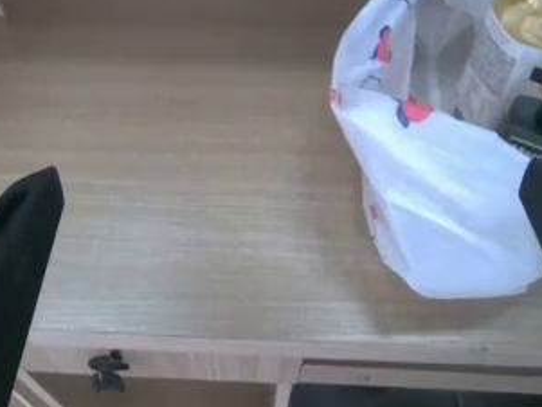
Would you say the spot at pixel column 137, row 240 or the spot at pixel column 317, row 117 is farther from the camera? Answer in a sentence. Checking the spot at pixel column 137, row 240 against the spot at pixel column 317, row 117, the farther from the camera turns out to be the spot at pixel column 317, row 117.
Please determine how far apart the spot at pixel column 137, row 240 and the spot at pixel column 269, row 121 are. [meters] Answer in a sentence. The distance separating the spot at pixel column 137, row 240 and the spot at pixel column 269, row 121 is roughly 0.157 metres.
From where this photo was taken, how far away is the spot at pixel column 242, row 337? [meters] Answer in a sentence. In this image, the depth of the spot at pixel column 242, row 337 is roughly 0.412 metres.
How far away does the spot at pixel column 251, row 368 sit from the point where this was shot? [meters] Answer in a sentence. In this image, the depth of the spot at pixel column 251, row 368 is roughly 0.512 metres.
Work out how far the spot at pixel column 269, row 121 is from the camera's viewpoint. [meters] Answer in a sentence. The spot at pixel column 269, row 121 appears at a camera distance of 0.523 metres.
